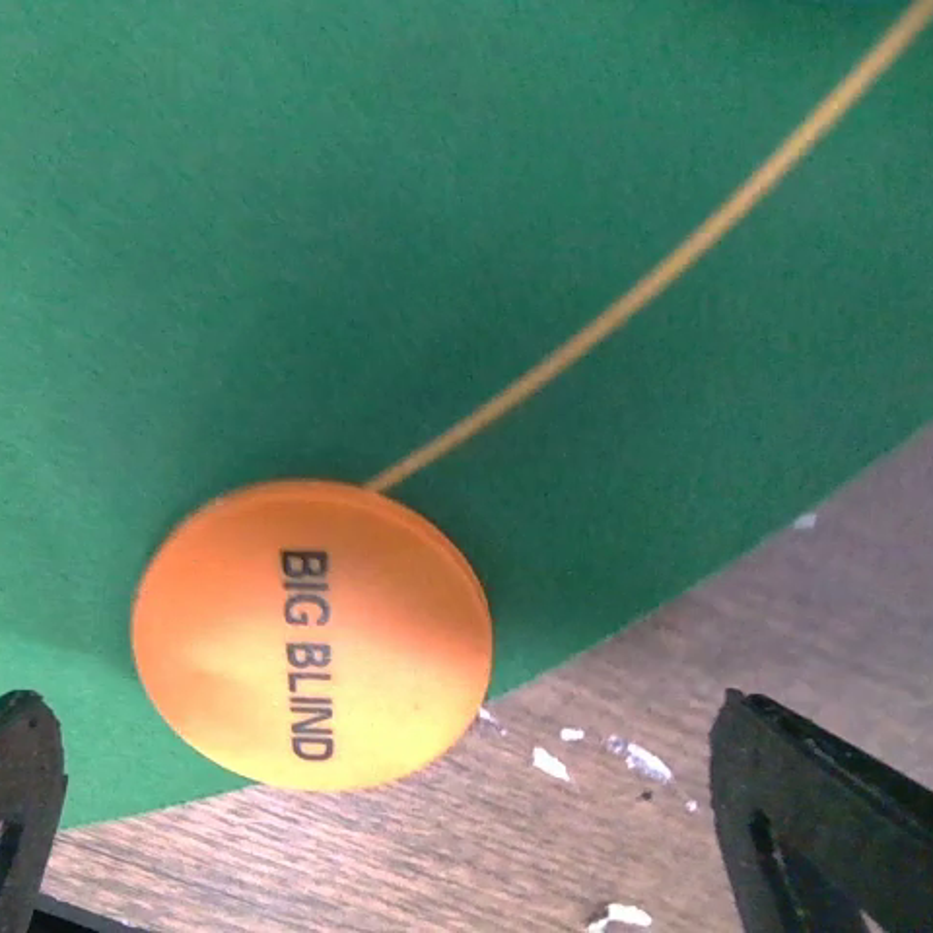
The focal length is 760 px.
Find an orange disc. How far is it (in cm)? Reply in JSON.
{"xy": [311, 622], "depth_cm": 9.7}
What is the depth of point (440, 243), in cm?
8.3
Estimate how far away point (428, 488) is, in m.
0.10
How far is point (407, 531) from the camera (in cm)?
9.3
